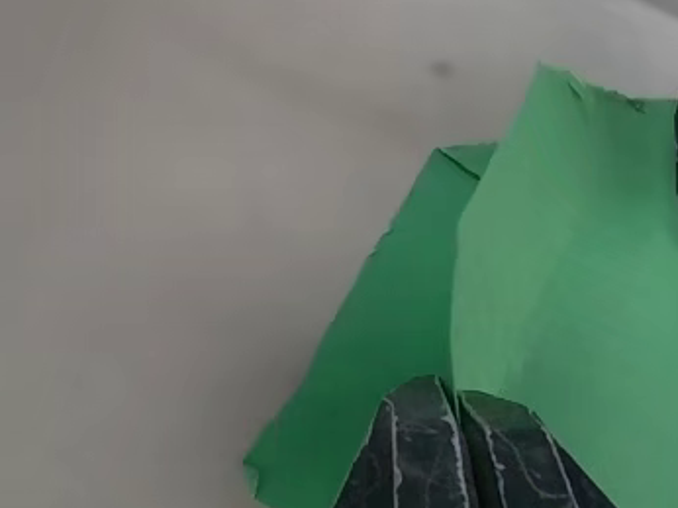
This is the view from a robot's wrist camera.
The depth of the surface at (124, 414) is 4.3in.
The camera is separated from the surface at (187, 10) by 6.1in.
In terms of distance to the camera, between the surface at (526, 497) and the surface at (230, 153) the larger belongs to the surface at (230, 153).
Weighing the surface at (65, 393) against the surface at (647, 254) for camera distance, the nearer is the surface at (65, 393).
